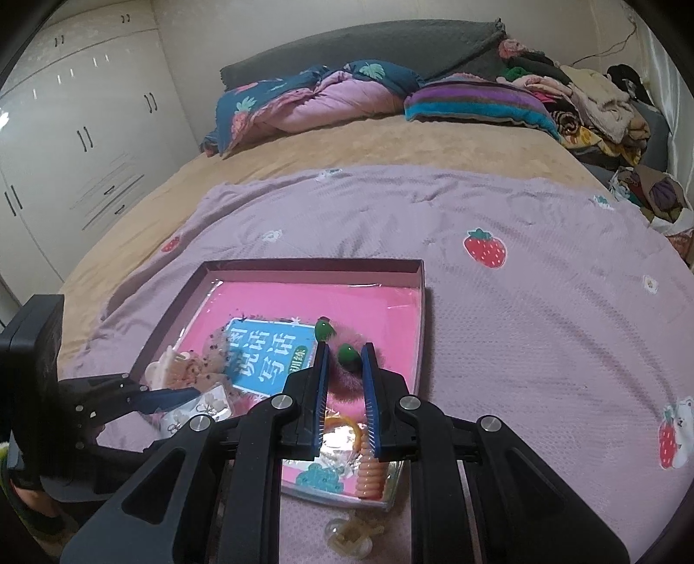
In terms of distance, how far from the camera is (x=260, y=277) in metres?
0.34

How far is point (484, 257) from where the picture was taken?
285mm

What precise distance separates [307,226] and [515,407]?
0.36 metres

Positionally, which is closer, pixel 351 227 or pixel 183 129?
pixel 351 227

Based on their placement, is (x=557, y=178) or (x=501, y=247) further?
(x=557, y=178)

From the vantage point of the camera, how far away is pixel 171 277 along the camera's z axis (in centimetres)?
38.0

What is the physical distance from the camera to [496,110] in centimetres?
69.0

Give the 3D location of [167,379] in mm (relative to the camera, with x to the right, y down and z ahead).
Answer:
(-181, 96, 216)

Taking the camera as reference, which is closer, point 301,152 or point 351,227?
point 351,227

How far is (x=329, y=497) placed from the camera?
130 millimetres

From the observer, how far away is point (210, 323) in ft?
1.01

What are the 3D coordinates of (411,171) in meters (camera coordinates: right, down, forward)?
(0.132, -0.226, 0.483)

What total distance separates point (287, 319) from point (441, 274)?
17.6cm

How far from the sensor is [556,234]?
11.19 inches

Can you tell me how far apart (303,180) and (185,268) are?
0.989 feet

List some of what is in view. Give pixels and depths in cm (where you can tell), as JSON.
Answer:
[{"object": "lilac strawberry-print blanket", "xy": [521, 304], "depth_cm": 22.9}, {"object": "fuzzy pink pompom hair clip", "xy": [347, 369]}]

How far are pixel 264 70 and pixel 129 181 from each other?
4.768 feet

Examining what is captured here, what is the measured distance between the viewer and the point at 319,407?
0.262ft
